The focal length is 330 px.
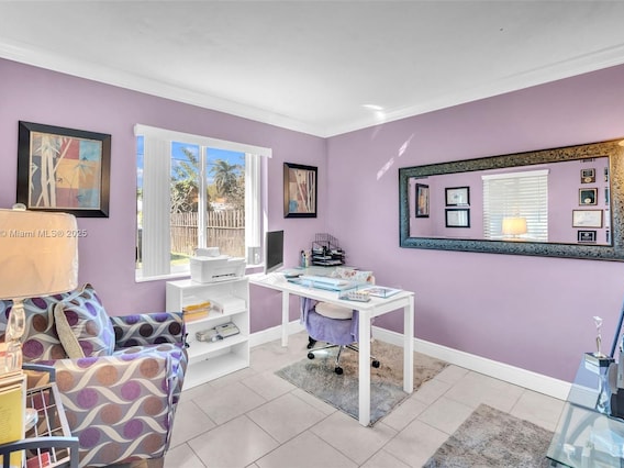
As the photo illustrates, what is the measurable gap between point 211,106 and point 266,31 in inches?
50.4

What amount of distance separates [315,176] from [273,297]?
1.58 meters

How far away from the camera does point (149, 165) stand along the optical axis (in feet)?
9.10

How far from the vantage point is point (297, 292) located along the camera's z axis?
265cm

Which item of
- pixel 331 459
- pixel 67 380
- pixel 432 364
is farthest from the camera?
pixel 432 364

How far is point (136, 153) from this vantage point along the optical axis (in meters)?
2.68

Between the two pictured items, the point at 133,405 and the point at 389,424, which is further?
the point at 389,424

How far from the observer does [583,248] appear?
2508 mm

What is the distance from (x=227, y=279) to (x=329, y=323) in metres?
0.97

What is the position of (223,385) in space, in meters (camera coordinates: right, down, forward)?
(-0.73, 1.25, 2.69)

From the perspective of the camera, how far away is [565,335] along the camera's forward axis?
261 centimetres

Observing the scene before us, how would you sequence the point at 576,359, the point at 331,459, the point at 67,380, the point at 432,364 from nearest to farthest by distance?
the point at 67,380 < the point at 331,459 < the point at 576,359 < the point at 432,364

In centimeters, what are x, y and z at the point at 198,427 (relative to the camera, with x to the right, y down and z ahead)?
(-75, 128, 215)

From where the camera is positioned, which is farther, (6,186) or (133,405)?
(6,186)

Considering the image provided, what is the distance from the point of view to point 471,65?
254 centimetres

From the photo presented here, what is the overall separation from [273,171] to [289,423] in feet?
8.13

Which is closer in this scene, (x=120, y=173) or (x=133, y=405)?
(x=133, y=405)

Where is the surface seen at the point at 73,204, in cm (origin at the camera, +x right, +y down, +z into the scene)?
(-176, -21, 235)

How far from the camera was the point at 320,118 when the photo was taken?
375 cm

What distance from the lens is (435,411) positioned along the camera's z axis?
2.42 meters

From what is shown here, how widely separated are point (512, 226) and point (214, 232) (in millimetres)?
2709

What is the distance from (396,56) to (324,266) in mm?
2304

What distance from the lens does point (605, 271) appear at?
245 cm
